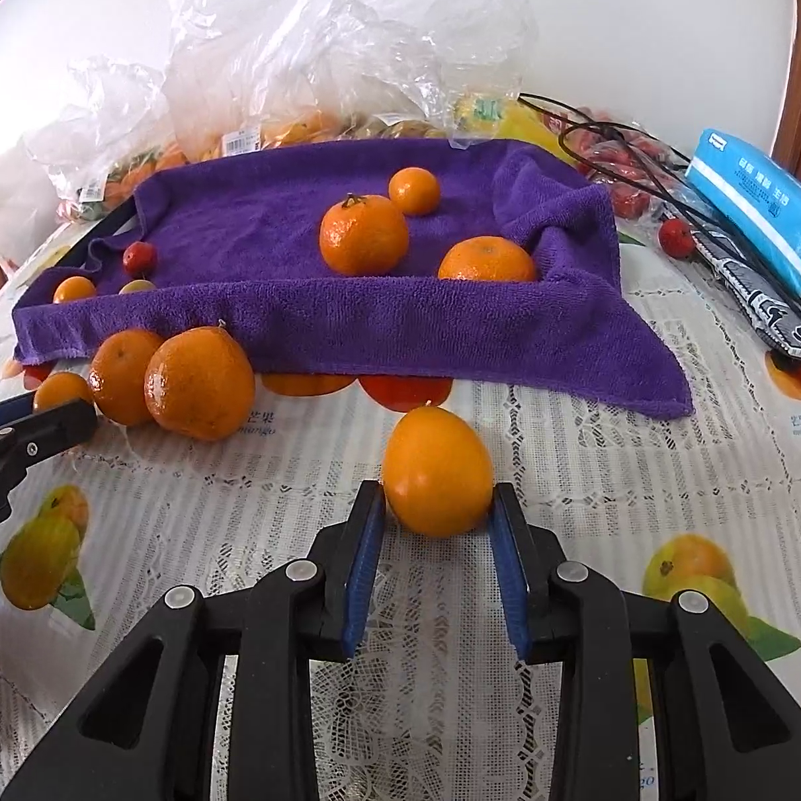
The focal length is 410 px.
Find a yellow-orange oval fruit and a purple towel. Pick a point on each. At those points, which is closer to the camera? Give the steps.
Yellow-orange oval fruit: at (434, 465), depth ≈ 10.8 cm
Purple towel: at (232, 229), depth ≈ 24.2 cm
Compare the depths: 10.8 < 24.2
Closer to the camera: yellow-orange oval fruit
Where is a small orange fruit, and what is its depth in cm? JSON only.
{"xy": [364, 229], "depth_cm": 17.3}
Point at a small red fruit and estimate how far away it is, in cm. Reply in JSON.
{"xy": [673, 235], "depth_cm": 22.5}
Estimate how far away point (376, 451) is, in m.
0.140
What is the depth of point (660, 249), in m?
0.239
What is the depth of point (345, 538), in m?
0.088
